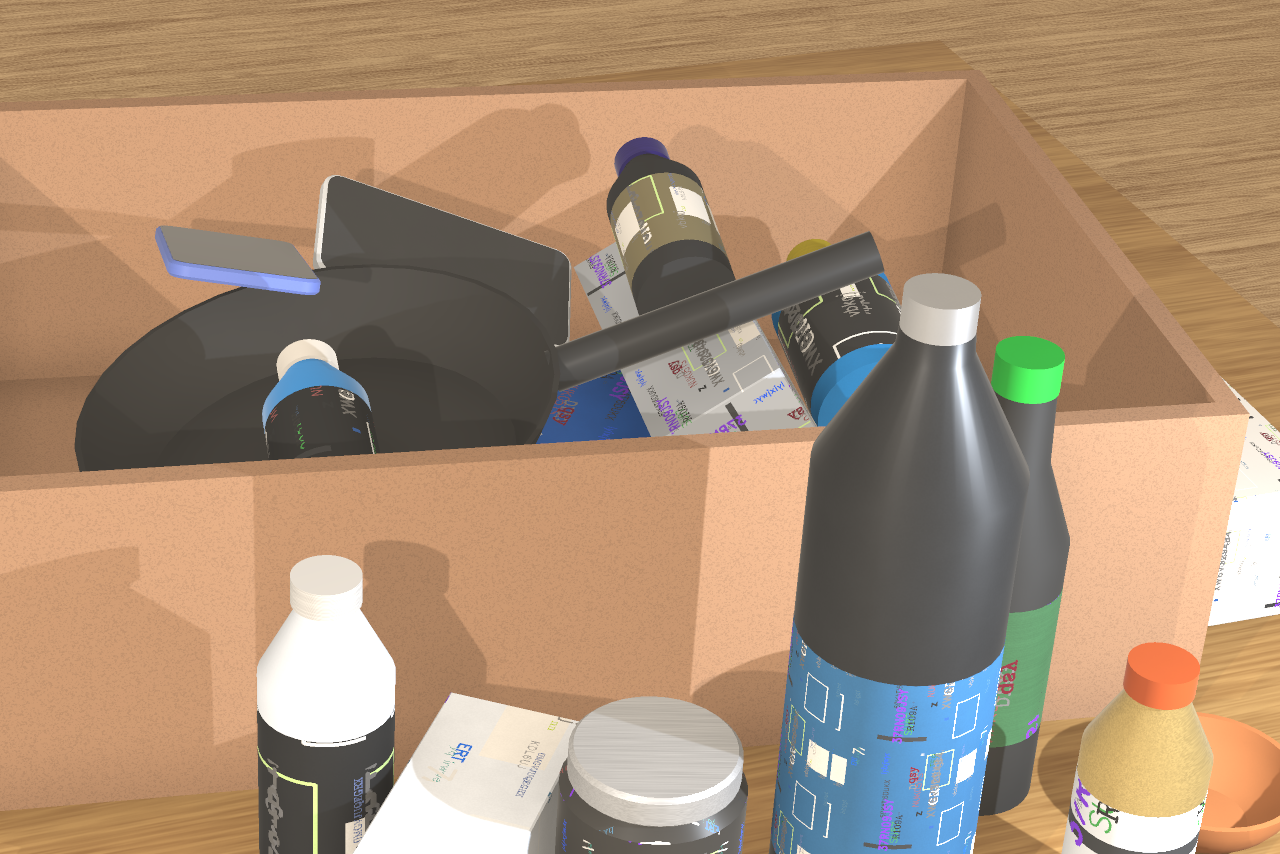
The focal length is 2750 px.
Compute the depth of the phone @ (441, 245) in camera coordinates. Answer in cm.
Answer:
150 cm
Is the bottle @ (663, 227) out past 300 cm from the camera? (yes/no)
Answer:
No
The jar @ (652, 782) — depth in cm?
Answer:
113 cm
Estimate the camera's range to the point at (501, 428). Answer in cm.
Answer:
138 cm
Tell me how far into the scene the point at (485, 603) sits, measured from the camera. Answer in cm.
Answer:
124 cm
How far from the camera would you say the point at (1068, 525) is in cm?
Answer:
129 cm
